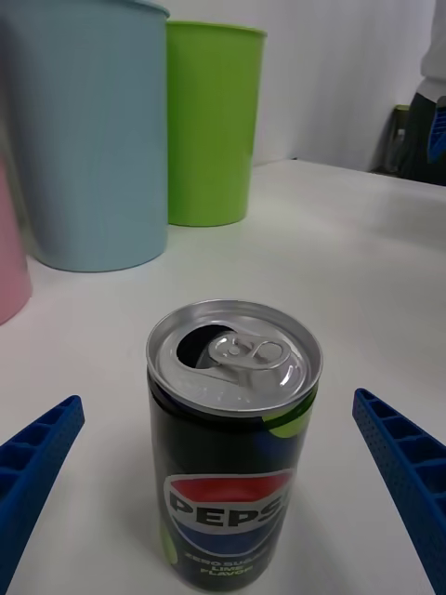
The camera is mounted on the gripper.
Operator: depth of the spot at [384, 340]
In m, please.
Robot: 0.285 m.
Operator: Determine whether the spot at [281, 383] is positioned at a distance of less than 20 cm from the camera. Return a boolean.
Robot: True
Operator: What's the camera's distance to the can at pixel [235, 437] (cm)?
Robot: 9.3 cm.
